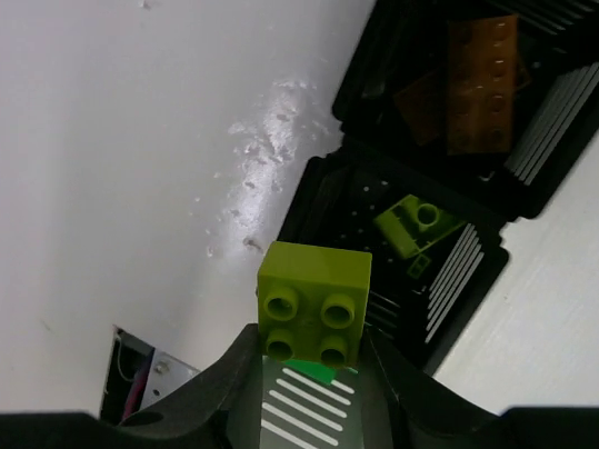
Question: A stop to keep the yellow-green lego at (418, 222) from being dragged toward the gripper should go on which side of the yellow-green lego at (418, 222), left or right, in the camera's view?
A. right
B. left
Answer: B. left

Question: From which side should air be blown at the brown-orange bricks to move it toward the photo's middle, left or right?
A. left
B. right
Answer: B. right

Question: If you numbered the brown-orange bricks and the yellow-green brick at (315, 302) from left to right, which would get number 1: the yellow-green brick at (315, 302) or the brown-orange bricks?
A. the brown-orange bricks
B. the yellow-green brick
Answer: B. the yellow-green brick

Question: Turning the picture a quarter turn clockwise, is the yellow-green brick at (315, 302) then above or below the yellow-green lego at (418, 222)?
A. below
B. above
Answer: B. above

